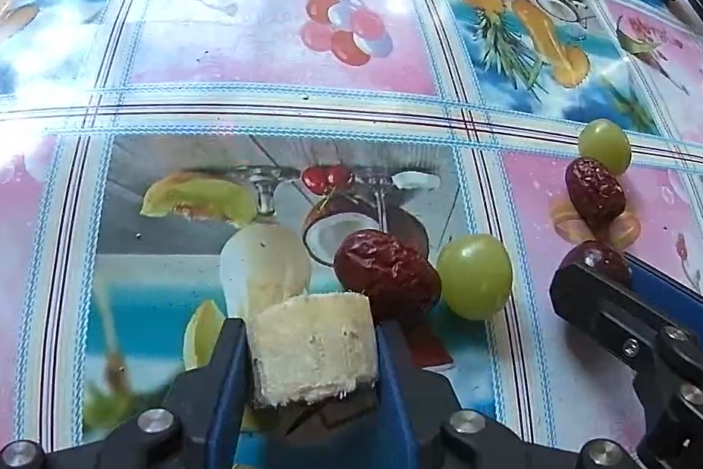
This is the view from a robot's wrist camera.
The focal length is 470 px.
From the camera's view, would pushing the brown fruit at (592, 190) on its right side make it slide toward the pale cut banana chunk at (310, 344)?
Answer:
yes
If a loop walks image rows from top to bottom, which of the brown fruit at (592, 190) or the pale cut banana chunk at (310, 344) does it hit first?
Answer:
the brown fruit
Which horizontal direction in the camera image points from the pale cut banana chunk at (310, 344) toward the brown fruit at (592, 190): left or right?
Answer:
right
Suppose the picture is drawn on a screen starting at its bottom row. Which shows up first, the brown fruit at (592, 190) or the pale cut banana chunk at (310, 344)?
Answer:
the pale cut banana chunk
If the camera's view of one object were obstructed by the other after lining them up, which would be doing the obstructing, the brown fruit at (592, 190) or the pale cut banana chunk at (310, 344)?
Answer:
the pale cut banana chunk
